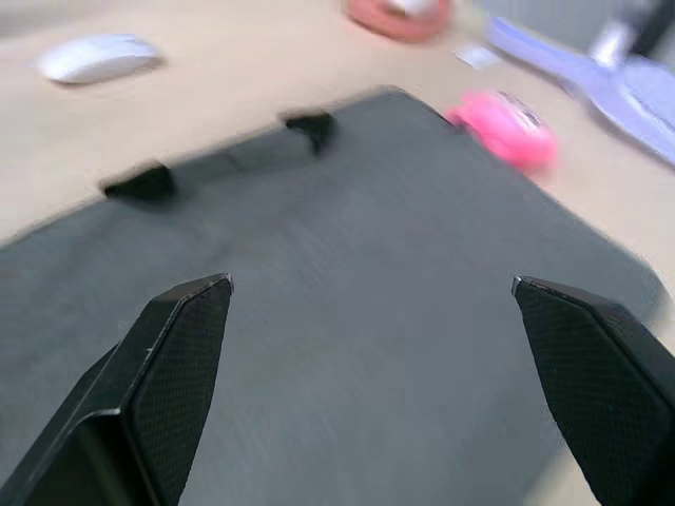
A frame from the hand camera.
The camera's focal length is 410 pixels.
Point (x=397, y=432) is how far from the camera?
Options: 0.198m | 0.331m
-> 0.198m
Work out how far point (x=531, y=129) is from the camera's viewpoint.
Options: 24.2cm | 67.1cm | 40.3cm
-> 40.3cm
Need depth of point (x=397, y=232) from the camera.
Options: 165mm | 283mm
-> 283mm
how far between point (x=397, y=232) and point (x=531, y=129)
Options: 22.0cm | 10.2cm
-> 22.0cm
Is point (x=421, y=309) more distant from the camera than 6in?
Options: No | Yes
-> Yes
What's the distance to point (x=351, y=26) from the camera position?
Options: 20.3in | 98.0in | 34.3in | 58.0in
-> 20.3in
